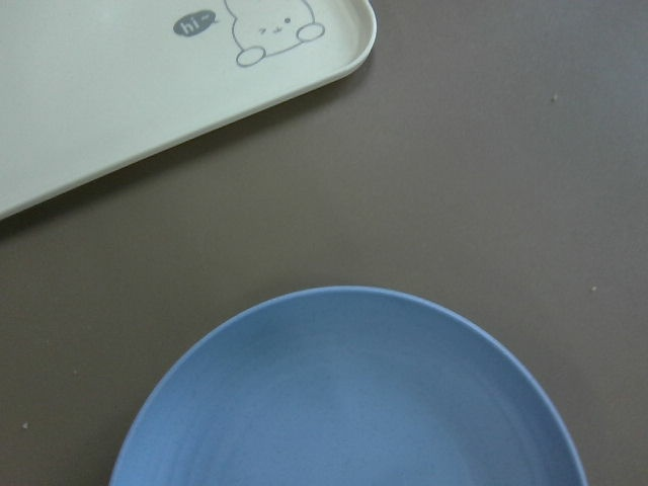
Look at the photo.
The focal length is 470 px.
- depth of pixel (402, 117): 28.6 cm
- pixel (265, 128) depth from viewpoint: 28.5 cm
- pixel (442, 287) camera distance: 26.1 cm
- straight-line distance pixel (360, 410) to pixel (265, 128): 17.1 cm
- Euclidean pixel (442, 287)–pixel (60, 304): 21.4 cm
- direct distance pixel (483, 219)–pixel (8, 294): 27.3 cm
